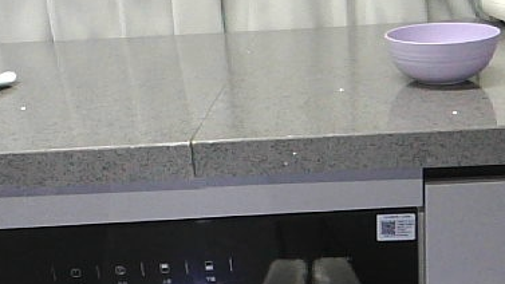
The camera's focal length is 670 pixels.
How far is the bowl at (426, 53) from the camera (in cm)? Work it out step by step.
True span ≈ 11.3 cm
Opposite edges: (391, 53), (492, 53)
Span in pixels = 492 − 391 = 101 px
Depth = focal length × true span / span in pixels = 670 × 11.3 / 101 = 75.0 cm
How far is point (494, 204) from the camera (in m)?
0.683
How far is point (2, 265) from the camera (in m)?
0.722
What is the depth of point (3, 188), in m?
0.673
